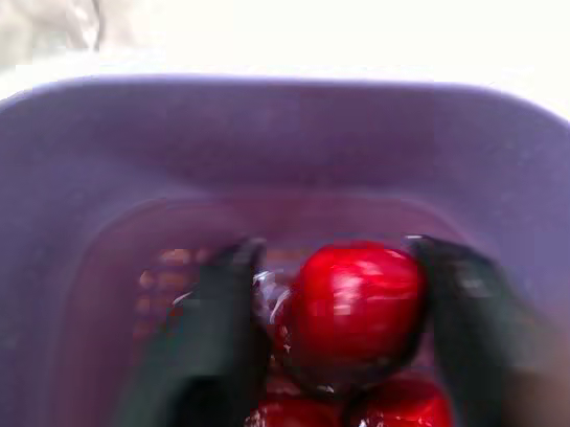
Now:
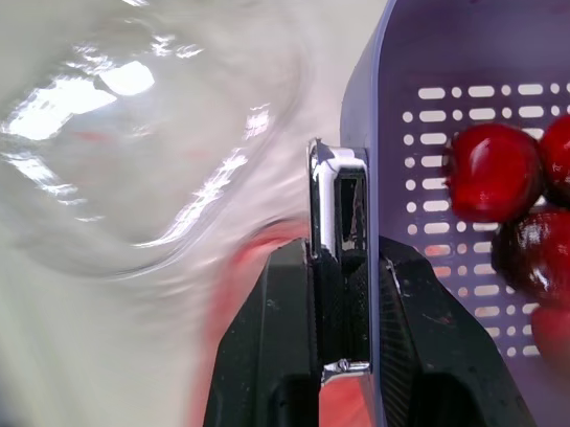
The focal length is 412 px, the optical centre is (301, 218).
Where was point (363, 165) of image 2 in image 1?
moved
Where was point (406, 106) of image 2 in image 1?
moved
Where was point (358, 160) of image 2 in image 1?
moved
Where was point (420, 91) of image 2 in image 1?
moved
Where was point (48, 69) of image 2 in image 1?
out of view
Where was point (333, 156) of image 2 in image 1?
moved
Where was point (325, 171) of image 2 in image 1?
moved
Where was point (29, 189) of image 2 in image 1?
out of view
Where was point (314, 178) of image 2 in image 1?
moved
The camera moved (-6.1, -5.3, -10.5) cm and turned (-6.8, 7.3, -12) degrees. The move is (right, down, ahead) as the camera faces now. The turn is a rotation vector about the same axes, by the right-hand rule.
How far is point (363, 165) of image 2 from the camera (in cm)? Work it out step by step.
Same point in image 1: it moved, so can't triangulate
Depth: about 7.7 cm
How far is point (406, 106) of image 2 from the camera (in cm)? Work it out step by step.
Same point in image 1: it moved, so can't triangulate
Depth: about 13.0 cm
